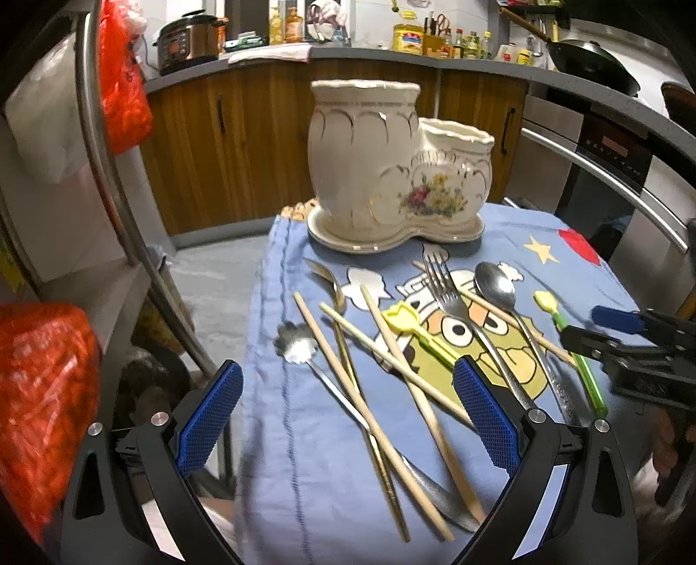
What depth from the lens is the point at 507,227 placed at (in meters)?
0.288

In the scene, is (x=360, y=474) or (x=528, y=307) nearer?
(x=360, y=474)

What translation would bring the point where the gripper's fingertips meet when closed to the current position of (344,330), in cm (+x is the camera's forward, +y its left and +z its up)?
(5.5, 0.3, 0.5)

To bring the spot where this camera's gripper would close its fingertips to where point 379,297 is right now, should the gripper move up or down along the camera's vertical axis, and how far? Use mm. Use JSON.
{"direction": "up", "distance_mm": 27}

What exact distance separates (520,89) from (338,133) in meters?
0.695

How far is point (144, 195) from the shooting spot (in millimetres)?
786

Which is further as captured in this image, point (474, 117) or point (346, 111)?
point (474, 117)

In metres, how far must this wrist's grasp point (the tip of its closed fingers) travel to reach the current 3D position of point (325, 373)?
0.038

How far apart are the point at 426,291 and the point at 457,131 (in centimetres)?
17.0

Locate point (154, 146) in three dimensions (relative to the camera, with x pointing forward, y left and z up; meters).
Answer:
(0.722, 0.751, 0.544)

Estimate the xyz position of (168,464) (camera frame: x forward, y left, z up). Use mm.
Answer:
(46, 46, -46)

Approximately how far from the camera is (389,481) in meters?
0.113

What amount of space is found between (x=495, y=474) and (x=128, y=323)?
1.330 ft

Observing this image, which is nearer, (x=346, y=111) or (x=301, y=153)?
(x=346, y=111)

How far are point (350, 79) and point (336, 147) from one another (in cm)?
88.0

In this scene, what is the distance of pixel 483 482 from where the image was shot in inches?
4.23

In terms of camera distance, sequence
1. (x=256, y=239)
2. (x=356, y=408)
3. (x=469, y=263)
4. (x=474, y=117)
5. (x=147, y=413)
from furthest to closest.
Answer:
(x=256, y=239) > (x=474, y=117) > (x=147, y=413) > (x=469, y=263) > (x=356, y=408)

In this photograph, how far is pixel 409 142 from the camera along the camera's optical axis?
6.73 inches

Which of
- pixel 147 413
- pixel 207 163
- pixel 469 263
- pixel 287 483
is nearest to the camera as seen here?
pixel 287 483

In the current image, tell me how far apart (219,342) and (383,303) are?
720 mm

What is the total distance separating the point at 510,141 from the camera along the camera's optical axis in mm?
573

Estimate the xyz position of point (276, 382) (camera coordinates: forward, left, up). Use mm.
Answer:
(152, 44, -58)

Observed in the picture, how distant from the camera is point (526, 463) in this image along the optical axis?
0.046m

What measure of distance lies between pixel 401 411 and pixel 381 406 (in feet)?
0.041

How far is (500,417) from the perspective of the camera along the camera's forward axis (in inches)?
2.71

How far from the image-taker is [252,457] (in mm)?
119

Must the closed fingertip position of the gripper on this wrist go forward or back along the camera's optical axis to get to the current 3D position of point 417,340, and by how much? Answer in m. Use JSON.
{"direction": "forward", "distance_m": 0.052}
